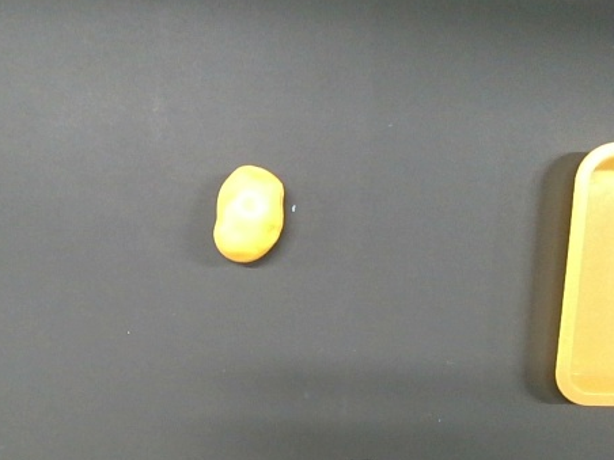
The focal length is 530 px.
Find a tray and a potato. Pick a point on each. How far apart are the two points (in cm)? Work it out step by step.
Tray: pixel (611, 278), depth ~ 53.8 cm
Potato: pixel (249, 215), depth ~ 49.9 cm
Offset across the image ~ 38.1 cm
Depth offset = 53.8 - 49.9 = 3.9 cm
Total distance = sqrt(offset across the image**2 + depth offset**2) = sqrt(38.1**2 + 3.9**2) = 38.3 cm
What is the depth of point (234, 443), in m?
0.583
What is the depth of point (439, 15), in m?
0.514
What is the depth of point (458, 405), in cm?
57.0
